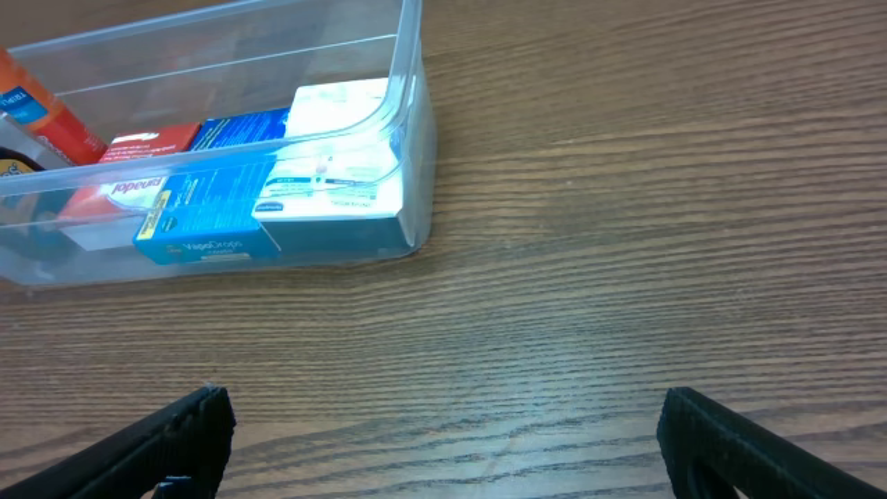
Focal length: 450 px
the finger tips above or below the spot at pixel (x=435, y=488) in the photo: Above.
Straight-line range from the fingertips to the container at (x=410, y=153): 17.6 cm.
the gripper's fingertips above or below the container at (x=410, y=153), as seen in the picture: Below.
